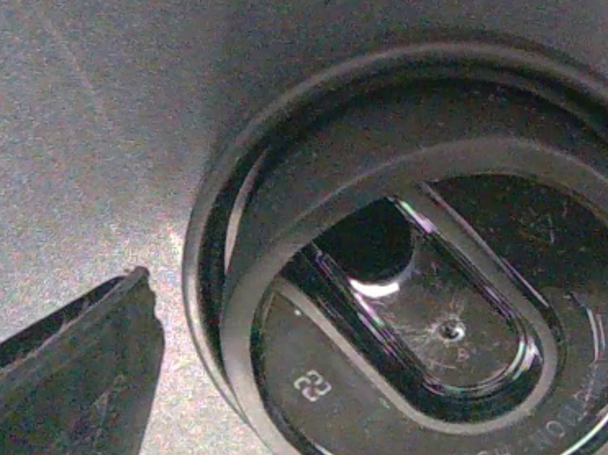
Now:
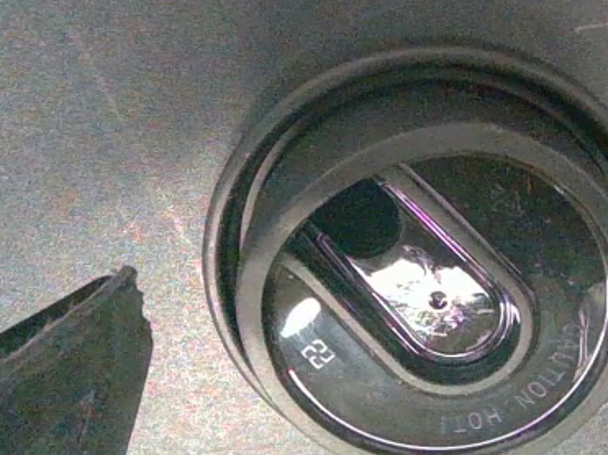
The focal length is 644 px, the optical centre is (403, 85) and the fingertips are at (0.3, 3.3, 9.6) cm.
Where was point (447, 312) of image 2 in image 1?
[459, 343]
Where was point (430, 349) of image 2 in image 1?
[438, 382]
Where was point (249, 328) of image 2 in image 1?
[236, 359]
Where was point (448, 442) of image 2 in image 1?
out of view
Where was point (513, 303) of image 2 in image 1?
[536, 335]
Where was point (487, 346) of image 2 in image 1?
[503, 380]
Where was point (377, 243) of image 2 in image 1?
[386, 265]
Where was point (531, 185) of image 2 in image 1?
[566, 208]
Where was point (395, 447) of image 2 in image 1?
out of view
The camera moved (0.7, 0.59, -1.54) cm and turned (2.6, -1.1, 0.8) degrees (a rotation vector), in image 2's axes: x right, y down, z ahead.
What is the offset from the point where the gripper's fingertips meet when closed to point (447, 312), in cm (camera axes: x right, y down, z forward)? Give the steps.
In image 1: (459, 343)
Lens distortion: small
Without the rotation = (459, 343) rotated by (-2.6, 1.1, -0.8) degrees = (477, 377)
Parallax in y = 377 - 312 = 65 px
Pixels from centre = 377 - 85 = 292 px
Depth = (focal length * move down - pixels from centre * move ahead) / parallax = (644 * 0.59 - 292 * (-1.54)) / 65 = (379.96 - (-449.68)) / 65 = 829.64 / 65 = 12.8 cm
Right of the camera = (x - centre x) * depth / focal length = (447 - 403) * 12.8 / 644 = 0.9 cm
Down from the camera = (y - centre y) * depth / focal length = (312 - 85) * 12.8 / 644 = 4.5 cm
Offset = (right, down, depth) - fingertips = (0.9, 4.5, 12.8) - (0.3, 3.3, 9.6) = (0.6, 1.2, 3.2) cm
Between the fingers? no
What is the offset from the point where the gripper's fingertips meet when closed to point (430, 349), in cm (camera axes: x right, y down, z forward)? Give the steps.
In image 1: (438, 382)
Lens distortion: small
Without the rotation = (438, 382) rotated by (-2.6, 1.1, -0.8) degrees = (456, 418)
Parallax in y = 418 - 349 = 69 px
Pixels from centre = 418 - 85 = 333 px
Depth = (focal length * move down - pixels from centre * move ahead) / parallax = (644 * 0.59 - 333 * (-1.54)) / 69 = (379.96 - (-512.82)) / 69 = 892.78 / 69 = 12.9 cm
Right of the camera = (x - centre x) * depth / focal length = (430 - 403) * 12.9 / 644 = 0.5 cm
Down from the camera = (y - centre y) * depth / focal length = (349 - 85) * 12.9 / 644 = 5.3 cm
Offset = (right, down, depth) - fingertips = (0.5, 5.3, 12.9) - (0.3, 3.3, 9.6) = (0.2, 2.0, 3.3) cm
Between the fingers? no
